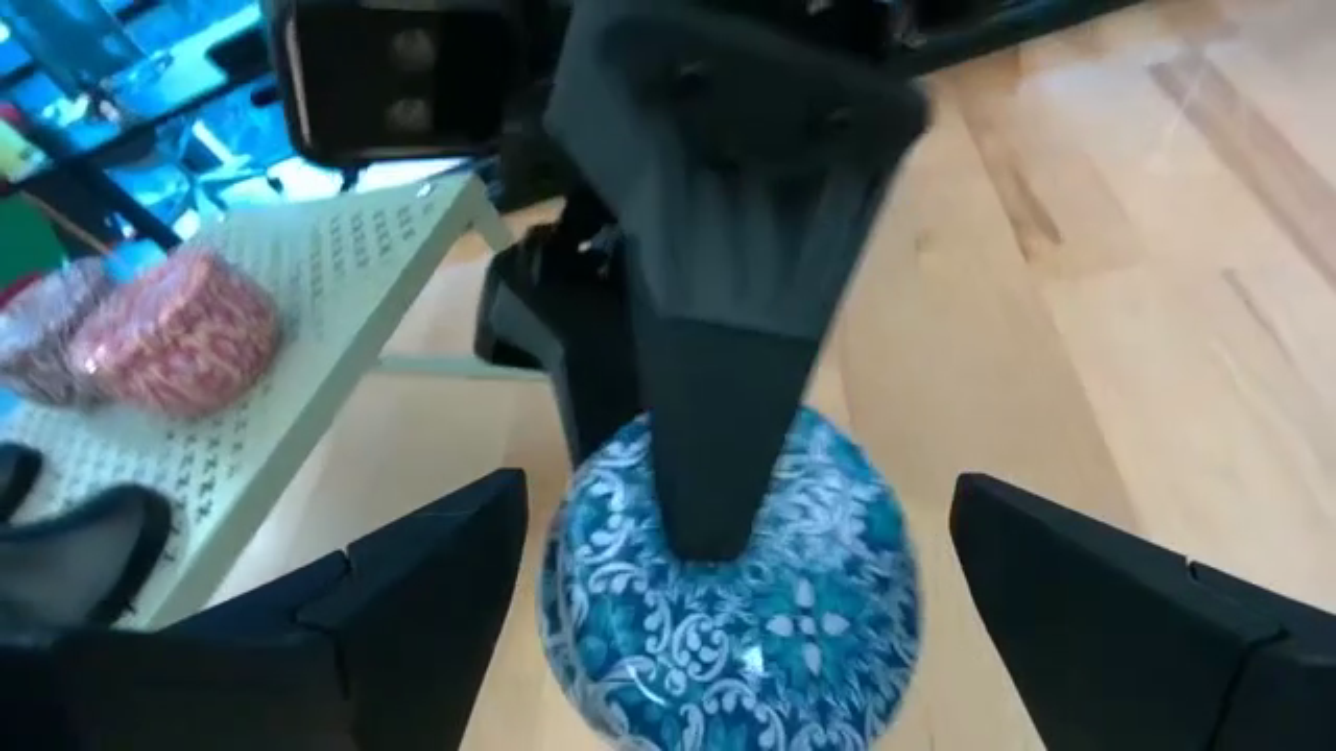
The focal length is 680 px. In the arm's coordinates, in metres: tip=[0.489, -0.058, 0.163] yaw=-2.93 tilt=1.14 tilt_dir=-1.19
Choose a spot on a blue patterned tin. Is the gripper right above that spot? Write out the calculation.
Blue patterned tin: at (729, 574)
Where the gripper would land: (736, 500)
Offset right in the image ≈ -0.002 m
Offset up in the image ≈ -0.013 m
Image right, in the arm's axes = (cos(yaw), sin(yaw)) = (cos(-2.93), sin(-2.93)) = (-0.978, -0.210)
Image up, in the arm's axes = (-sin(yaw), cos(yaw)) = (0.210, -0.978)
Move = offset right × image right + offset up × image up = -0.002 × (-0.978, -0.210) + (-0.013) × (0.210, -0.978) = (-0.001, 0.013) m
New position = tip + move = (0.489, -0.058) + (-0.001, 0.013) = (0.488, -0.045) m
Distance to move = √((-0.001)² + 0.013²) = 0.013 m
Lined up (within 0.02 m)? 0.013 < 0.02, so yes
